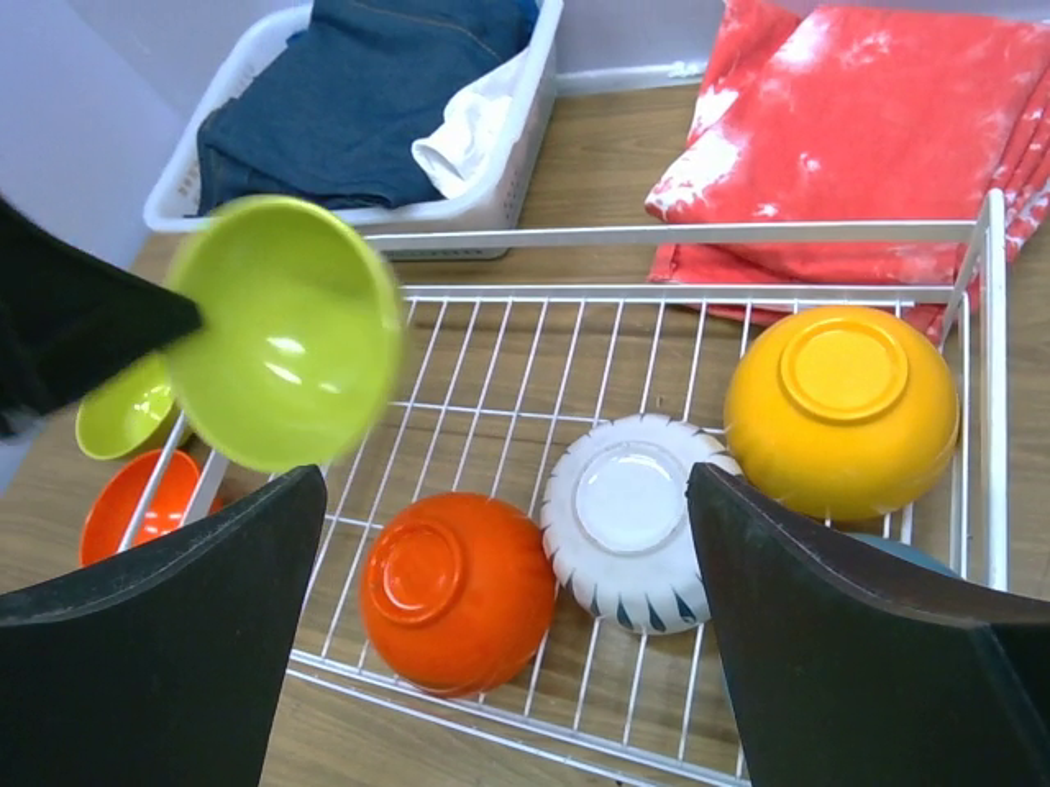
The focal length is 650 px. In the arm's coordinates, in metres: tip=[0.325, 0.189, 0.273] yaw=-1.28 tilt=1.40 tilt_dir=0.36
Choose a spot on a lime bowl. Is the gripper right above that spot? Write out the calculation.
Lime bowl: pixel (286, 377)
Spot straight below the gripper: (650, 617)
Offset right in the picture ≈ -0.137 m
Offset up in the picture ≈ 0.097 m
Picture right, in the arm's axes = (cos(yaw), sin(yaw)) = (cos(-1.28), sin(-1.28)) = (0.287, -0.958)
Picture up, in the arm's axes = (-sin(yaw), cos(yaw)) = (0.958, 0.287)
Move = offset right · picture right + offset up · picture up = -0.137 · (0.287, -0.958) + 0.097 · (0.958, 0.287) = (0.054, 0.159) m
New position = tip + move = (0.325, 0.189) + (0.054, 0.159) = (0.379, 0.348) m
Length of the move = √(0.054² + 0.159²) = 0.168 m
Lined up (within 0.02 m)? 0.168 ≥ 0.02, so no
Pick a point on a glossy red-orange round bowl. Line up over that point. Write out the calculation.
Glossy red-orange round bowl: pixel (456, 582)
Spot straight below the gripper: (650, 617)
Offset right in the picture ≈ -0.087 m
Offset up in the picture ≈ 0.019 m
Picture right, in the arm's axes = (cos(yaw), sin(yaw)) = (cos(-1.28), sin(-1.28)) = (0.287, -0.958)
Picture up, in the arm's axes = (-sin(yaw), cos(yaw)) = (0.958, 0.287)
Move = offset right · picture right + offset up · picture up = -0.087 · (0.287, -0.958) + 0.019 · (0.958, 0.287) = (-0.007, 0.089) m
New position = tip + move = (0.325, 0.189) + (-0.007, 0.089) = (0.318, 0.278) m
Length of the move = √((-0.007)² + 0.089²) = 0.089 m
Lined up before the move (within 0.02 m)? 0.089 ≥ 0.02, so no
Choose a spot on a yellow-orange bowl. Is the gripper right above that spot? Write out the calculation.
Yellow-orange bowl: pixel (844, 397)
Spot straight below the gripper: (650, 617)
Offset right in the picture ≈ 0.098 m
Offset up in the picture ≈ 0.081 m
Picture right, in the arm's axes = (cos(yaw), sin(yaw)) = (cos(-1.28), sin(-1.28)) = (0.287, -0.958)
Picture up, in the arm's axes = (-sin(yaw), cos(yaw)) = (0.958, 0.287)
Move = offset right · picture right + offset up · picture up = 0.098 · (0.287, -0.958) + 0.081 · (0.958, 0.287) = (0.106, -0.071) m
New position = tip + move = (0.325, 0.189) + (0.106, -0.071) = (0.431, 0.118) m
Length of the move = √(0.106² + (-0.071)²) = 0.128 m
Lined up (within 0.02 m)? 0.128 ≥ 0.02, so no
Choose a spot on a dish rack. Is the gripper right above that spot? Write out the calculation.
Dish rack: pixel (522, 368)
Spot straight below the gripper: (650, 617)
Offset right in the picture ≈ -0.090 m
Offset up in the picture ≈ 0.196 m
Picture right, in the arm's axes = (cos(yaw), sin(yaw)) = (cos(-1.28), sin(-1.28)) = (0.287, -0.958)
Picture up, in the arm's axes = (-sin(yaw), cos(yaw)) = (0.958, 0.287)
Move = offset right · picture right + offset up · picture up = -0.090 · (0.287, -0.958) + 0.196 · (0.958, 0.287) = (0.162, 0.142) m
New position = tip + move = (0.325, 0.189) + (0.162, 0.142) = (0.487, 0.331) m
Length of the move = √(0.162² + 0.142²) = 0.215 m
Lined up (within 0.02 m)? 0.215 ≥ 0.02, so no
